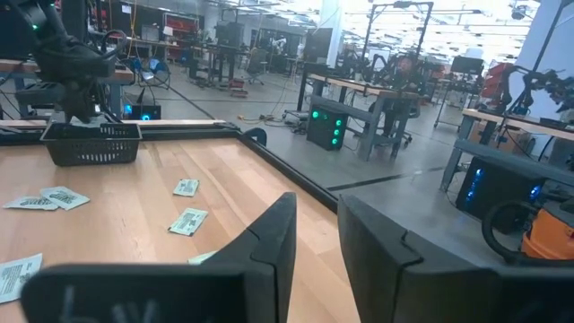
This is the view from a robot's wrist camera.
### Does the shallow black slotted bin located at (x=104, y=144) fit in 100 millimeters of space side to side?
yes

